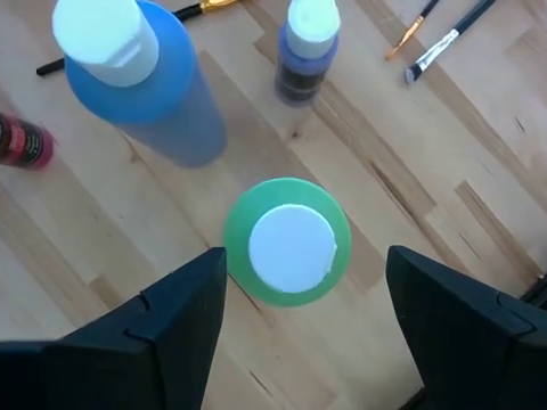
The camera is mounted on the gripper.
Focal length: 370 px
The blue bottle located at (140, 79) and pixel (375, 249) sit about 8.1 inches from each other.
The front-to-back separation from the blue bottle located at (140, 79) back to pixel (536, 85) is 5.8 inches.
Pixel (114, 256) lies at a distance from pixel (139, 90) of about 6.8 inches.
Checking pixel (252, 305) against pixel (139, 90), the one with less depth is pixel (139, 90).
